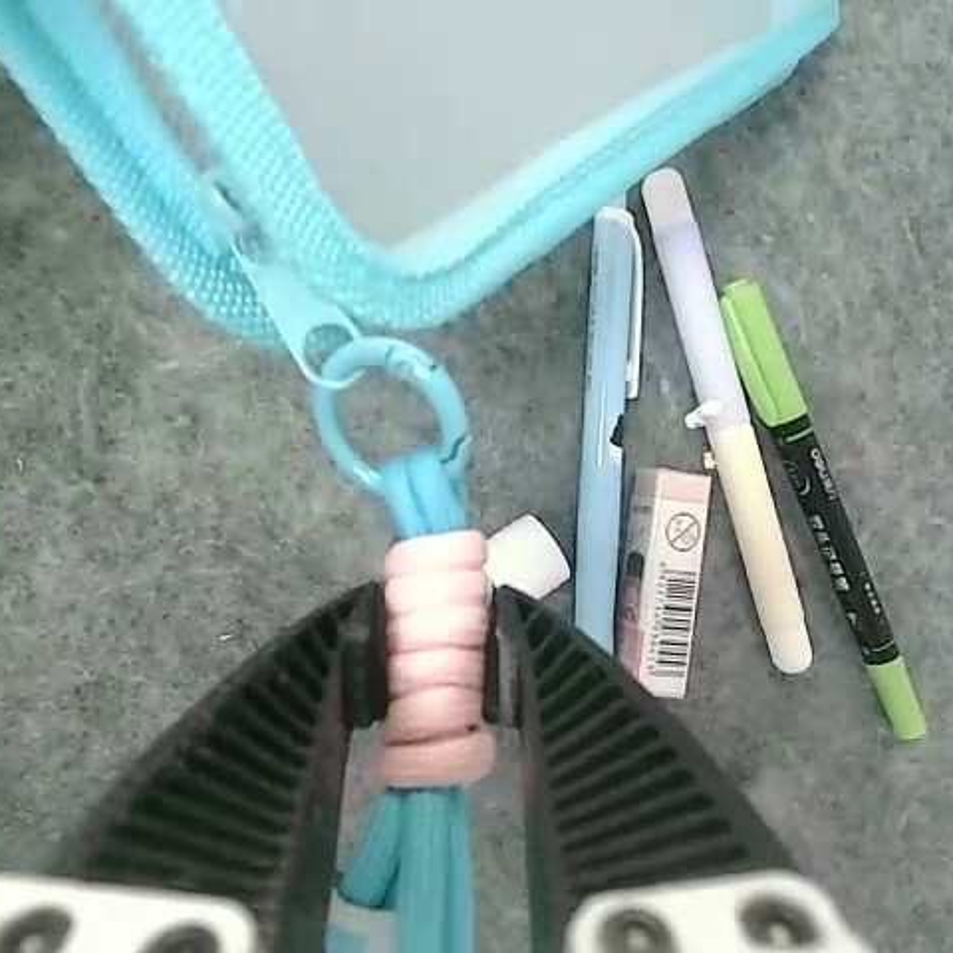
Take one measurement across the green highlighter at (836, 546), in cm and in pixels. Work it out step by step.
Real span: about 14.3 cm
Edge pixels: (731, 284), (913, 739)
Span in pixels = sqrt((913 - 731)^2 + (739 - 284)^2) = 490 px
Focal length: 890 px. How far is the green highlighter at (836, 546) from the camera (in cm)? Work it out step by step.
Depth = focal length * real span / span in pixels = 890 * 14.3 / 490 = 26.0 cm
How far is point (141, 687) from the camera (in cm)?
21.4
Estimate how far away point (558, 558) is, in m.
0.22
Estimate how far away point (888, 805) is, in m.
0.27
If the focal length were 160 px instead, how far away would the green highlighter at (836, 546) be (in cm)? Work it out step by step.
Depth = focal length * real span / span in pixels = 160 * 14.3 / 490 = 4.7 cm
